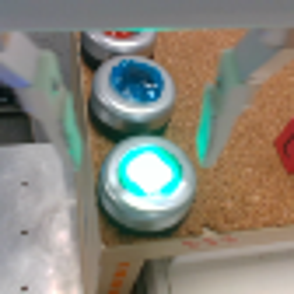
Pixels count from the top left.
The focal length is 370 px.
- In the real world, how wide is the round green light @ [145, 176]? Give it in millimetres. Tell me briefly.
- To fit around the round green light @ [145, 176], the fingers should spread 63 millimetres.
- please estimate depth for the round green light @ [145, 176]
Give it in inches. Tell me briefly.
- The camera is separated from the round green light @ [145, 176] by 9.7 inches.
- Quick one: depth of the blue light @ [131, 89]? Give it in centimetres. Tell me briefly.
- The range from the camera to the blue light @ [131, 89] is 28.7 centimetres.
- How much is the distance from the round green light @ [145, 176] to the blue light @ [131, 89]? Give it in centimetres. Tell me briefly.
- The round green light @ [145, 176] and the blue light @ [131, 89] are 7.8 centimetres apart.
